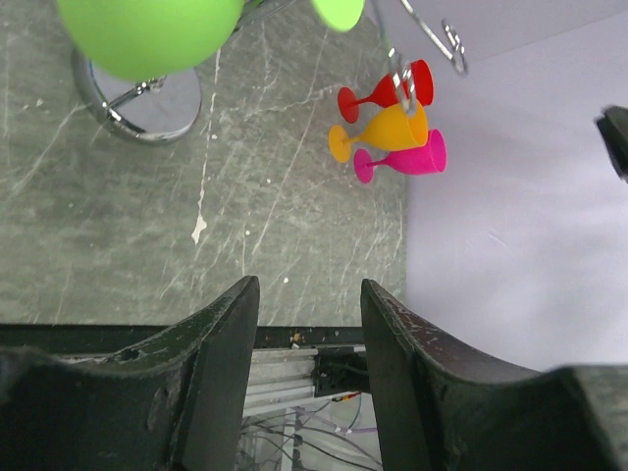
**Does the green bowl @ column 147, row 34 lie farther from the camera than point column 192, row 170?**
no

